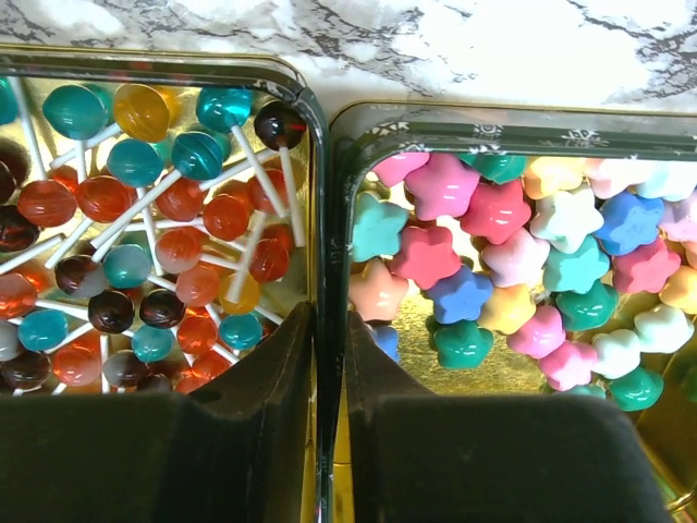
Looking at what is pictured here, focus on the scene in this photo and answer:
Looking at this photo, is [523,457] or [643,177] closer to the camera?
[523,457]

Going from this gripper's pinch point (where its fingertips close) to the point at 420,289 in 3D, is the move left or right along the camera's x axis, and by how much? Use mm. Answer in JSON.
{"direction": "right", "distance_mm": 32}

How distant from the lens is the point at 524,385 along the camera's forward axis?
0.20m

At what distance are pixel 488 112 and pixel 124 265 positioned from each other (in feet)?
0.40

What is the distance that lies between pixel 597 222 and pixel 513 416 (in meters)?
0.14

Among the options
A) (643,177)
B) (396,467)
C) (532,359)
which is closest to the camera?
(396,467)

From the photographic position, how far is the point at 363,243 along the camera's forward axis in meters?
0.14

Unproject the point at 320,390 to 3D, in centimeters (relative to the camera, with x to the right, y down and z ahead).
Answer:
(-0.9, 3.8, 13.1)

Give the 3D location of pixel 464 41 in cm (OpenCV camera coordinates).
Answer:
(3.4, -6.8, 12.9)

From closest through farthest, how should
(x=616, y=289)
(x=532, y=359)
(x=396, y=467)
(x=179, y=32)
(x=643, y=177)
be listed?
(x=396, y=467) → (x=179, y=32) → (x=643, y=177) → (x=616, y=289) → (x=532, y=359)

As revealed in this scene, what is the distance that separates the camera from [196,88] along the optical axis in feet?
0.39

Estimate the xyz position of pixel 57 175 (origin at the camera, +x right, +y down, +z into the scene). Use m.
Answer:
(-0.089, -0.027, 0.127)

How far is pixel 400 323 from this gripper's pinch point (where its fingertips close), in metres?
0.03

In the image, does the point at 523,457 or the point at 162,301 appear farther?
the point at 162,301

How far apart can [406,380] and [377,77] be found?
0.09m

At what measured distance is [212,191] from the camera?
132mm

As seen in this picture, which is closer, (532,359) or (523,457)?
(523,457)

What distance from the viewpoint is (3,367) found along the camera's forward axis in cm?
14.5

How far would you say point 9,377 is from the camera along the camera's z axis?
14.6cm

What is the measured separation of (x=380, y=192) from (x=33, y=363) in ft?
0.44

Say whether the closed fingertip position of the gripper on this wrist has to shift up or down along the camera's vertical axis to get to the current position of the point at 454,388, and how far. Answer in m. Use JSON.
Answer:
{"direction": "down", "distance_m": 0.036}

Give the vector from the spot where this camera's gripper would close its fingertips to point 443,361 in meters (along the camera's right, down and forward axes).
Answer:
(0.043, 0.019, 0.020)

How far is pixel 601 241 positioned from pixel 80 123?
0.565 ft

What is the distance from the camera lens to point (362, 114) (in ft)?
0.40

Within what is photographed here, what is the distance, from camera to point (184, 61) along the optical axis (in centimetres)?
12.1

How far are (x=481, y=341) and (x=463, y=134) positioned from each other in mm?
89

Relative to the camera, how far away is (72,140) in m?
0.12
